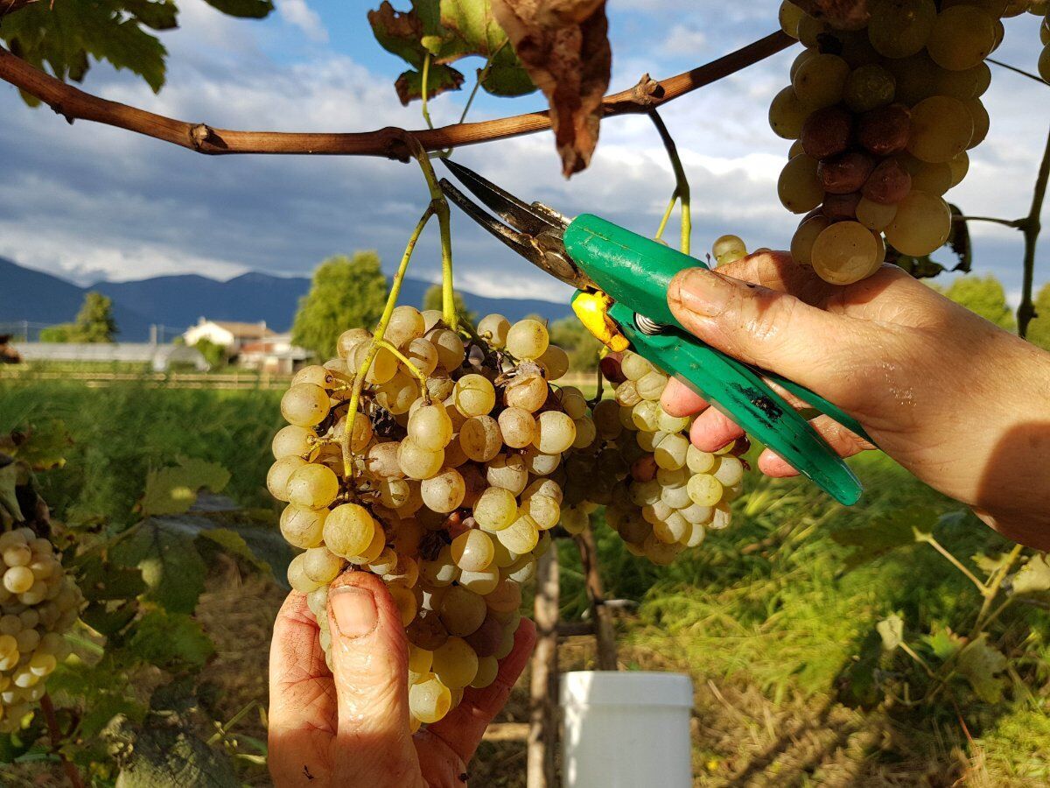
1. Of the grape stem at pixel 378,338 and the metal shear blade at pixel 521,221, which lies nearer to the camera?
The grape stem.
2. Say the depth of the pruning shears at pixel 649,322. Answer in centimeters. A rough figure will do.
46 cm.
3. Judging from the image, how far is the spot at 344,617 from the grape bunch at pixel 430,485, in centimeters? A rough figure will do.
5 cm.
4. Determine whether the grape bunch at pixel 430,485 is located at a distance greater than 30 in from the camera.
No.
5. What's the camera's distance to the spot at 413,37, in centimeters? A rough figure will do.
51 cm.
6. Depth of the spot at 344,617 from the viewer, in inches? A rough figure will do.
16 in.
